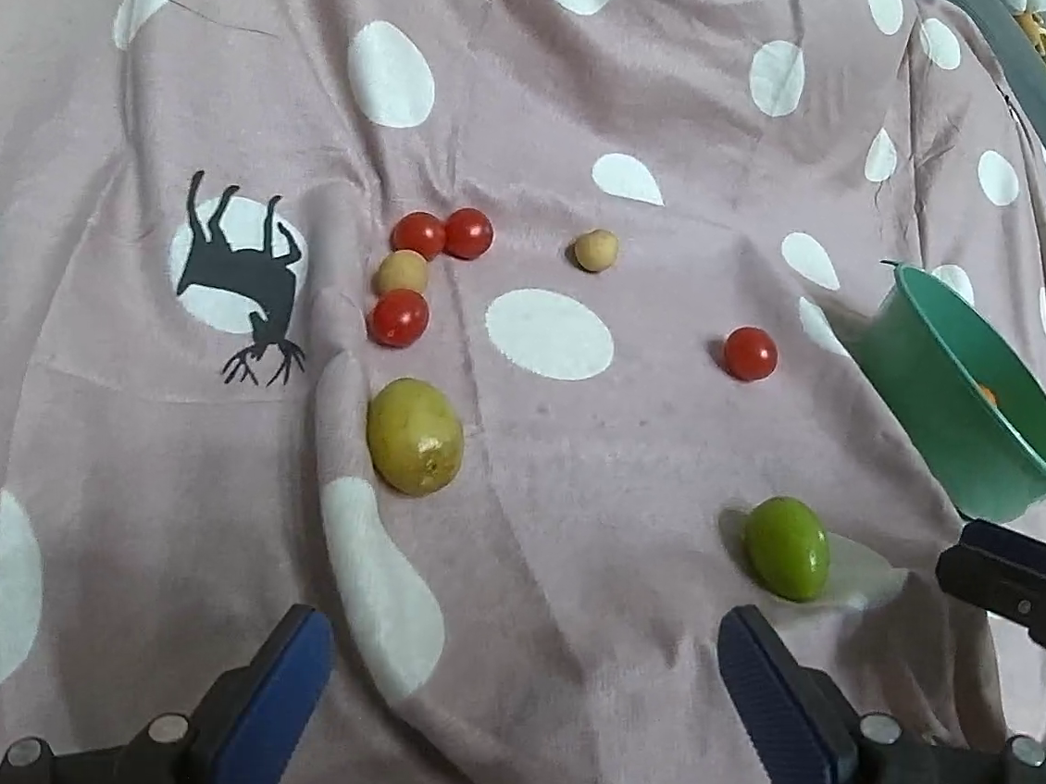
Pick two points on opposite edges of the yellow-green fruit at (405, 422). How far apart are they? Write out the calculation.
True size ≈ 4.0 cm
Edges: (386, 387), (441, 487)
Size in the image = √((441 − 386)² + (487 − 387)²) = 114 px
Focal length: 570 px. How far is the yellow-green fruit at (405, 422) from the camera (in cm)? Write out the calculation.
Distance from the camera = focal length × true size / size in the image = 570 × 4.0 / 114 = 20.0 cm
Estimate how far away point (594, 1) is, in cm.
29.2
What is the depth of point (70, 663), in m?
0.120
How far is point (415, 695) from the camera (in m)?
0.131
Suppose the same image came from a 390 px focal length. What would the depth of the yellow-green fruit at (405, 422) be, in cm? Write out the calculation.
Distance from the camera = focal length × true size / size in the image = 390 × 4.0 / 114 = 13.7 cm
